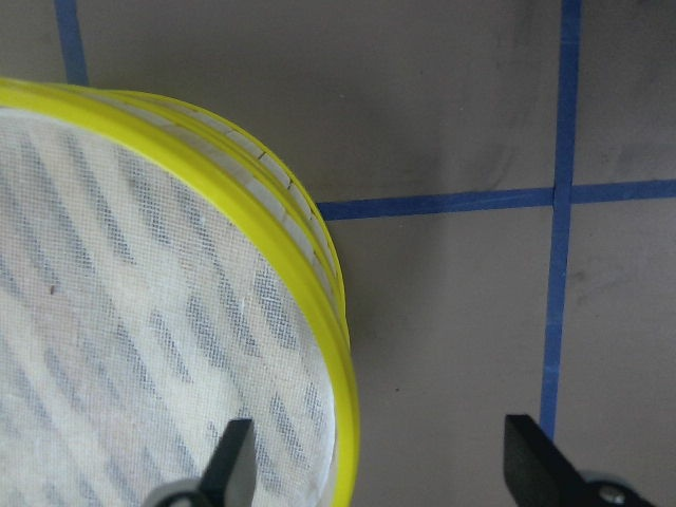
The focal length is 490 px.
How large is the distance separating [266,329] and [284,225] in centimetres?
4.6

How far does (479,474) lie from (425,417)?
0.055 m

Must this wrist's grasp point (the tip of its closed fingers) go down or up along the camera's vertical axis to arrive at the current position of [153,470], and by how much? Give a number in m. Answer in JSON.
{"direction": "down", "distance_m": 0.029}

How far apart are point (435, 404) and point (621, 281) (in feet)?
0.417

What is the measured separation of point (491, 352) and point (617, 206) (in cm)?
10.5

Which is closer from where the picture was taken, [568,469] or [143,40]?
[568,469]

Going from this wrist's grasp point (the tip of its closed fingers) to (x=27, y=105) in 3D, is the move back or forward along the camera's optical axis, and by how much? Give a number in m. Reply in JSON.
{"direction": "back", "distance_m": 0.027}

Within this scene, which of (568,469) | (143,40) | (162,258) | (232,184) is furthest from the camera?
(143,40)

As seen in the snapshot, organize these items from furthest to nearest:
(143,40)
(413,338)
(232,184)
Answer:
(413,338) > (143,40) > (232,184)

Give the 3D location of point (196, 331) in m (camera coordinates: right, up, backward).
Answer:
(-0.058, -0.032, -0.193)

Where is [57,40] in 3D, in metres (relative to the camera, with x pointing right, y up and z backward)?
(-0.136, 0.099, -0.229)

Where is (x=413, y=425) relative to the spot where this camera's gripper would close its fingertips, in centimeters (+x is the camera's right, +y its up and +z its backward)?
(3.1, -4.5, -13.3)

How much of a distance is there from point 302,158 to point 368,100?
4.4cm

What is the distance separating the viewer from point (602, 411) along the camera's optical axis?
297mm

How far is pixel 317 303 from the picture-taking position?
15.1cm

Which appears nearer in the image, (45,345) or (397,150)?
(45,345)

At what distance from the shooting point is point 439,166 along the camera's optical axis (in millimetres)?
253

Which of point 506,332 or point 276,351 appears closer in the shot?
point 276,351

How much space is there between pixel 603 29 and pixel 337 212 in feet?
0.526

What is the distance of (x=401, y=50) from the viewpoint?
238 millimetres

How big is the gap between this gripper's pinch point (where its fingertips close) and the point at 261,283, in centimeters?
6.7

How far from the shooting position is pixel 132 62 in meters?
0.233

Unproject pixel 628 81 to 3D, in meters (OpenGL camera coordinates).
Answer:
(0.145, 0.086, -0.247)

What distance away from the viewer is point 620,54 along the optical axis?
0.244m

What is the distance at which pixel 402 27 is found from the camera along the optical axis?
0.773 feet

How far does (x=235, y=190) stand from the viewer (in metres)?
0.145

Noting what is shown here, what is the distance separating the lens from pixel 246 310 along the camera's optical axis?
0.188 meters
